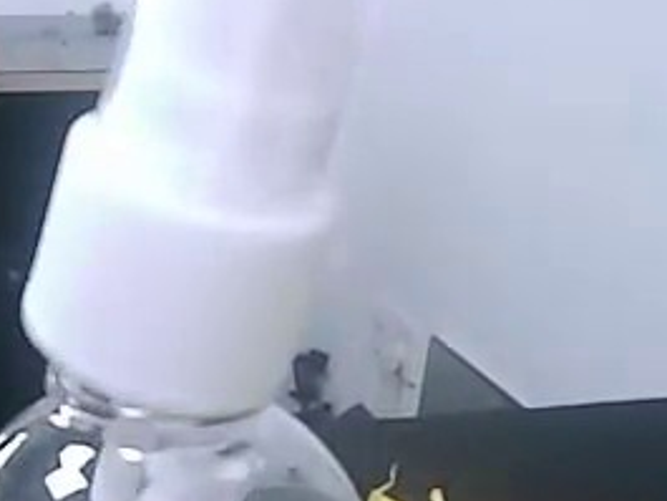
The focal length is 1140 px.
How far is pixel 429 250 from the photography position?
154.5 centimetres

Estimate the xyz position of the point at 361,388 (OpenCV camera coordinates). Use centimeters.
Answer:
(4.2, 21.0, 176.5)

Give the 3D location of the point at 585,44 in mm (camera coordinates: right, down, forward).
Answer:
(243, -202, 1226)

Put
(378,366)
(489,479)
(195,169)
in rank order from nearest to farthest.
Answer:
(195,169), (489,479), (378,366)

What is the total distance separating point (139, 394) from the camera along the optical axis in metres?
0.097

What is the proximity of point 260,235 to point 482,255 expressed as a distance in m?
1.339

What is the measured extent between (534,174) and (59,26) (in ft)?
3.173

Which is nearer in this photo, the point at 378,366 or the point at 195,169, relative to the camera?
the point at 195,169

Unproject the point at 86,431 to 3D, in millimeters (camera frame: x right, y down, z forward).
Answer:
(-22, 16, 101)

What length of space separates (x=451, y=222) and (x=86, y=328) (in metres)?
1.399

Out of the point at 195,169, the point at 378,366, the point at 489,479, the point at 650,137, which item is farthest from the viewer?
the point at 378,366

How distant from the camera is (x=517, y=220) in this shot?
134.7cm

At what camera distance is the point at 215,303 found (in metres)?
0.095

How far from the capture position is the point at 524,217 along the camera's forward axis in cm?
133.6

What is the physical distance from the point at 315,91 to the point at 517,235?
1.271 metres

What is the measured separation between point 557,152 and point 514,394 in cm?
28.1

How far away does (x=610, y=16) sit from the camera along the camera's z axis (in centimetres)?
118.5

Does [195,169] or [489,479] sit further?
[489,479]

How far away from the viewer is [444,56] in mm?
1489

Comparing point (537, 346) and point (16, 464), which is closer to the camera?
point (16, 464)

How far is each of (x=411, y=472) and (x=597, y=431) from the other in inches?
4.21

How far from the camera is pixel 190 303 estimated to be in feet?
0.310

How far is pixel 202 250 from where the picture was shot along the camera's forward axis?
0.094 m
